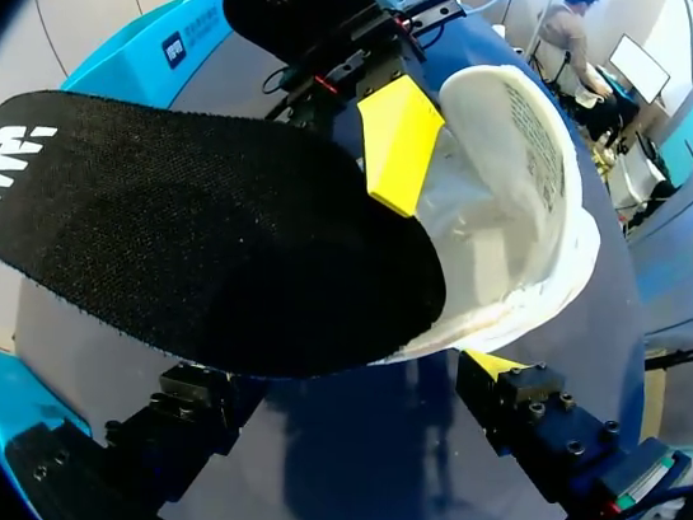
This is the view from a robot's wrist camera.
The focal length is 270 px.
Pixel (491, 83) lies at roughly 5.9 centimeters from the camera.
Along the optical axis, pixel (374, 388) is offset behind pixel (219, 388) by 10.5 centimeters.
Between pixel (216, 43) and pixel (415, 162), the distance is 57.9 centimeters.
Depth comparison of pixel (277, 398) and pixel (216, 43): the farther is pixel (216, 43).
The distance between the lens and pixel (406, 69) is 7.1 centimeters.
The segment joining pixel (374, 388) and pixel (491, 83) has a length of 18.4 centimeters.
